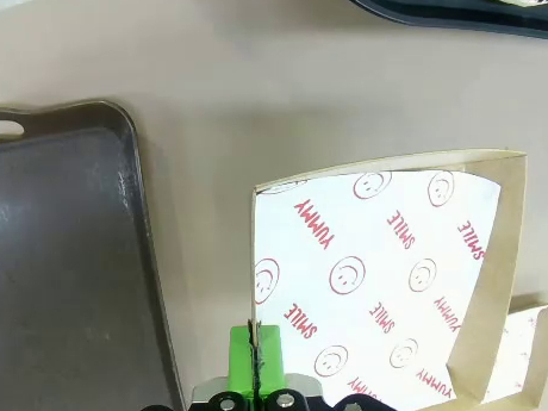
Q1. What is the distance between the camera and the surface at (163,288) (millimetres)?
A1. 363 millimetres or so.

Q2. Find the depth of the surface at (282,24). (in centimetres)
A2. Maybe 33.0 centimetres.

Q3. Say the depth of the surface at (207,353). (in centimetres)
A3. It's roughly 37.9 centimetres from the lens.

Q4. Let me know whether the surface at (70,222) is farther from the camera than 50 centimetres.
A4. no

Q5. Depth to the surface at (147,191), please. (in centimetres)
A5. Around 34.6 centimetres.

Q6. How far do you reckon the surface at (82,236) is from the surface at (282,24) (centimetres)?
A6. I'd say 24.4 centimetres.

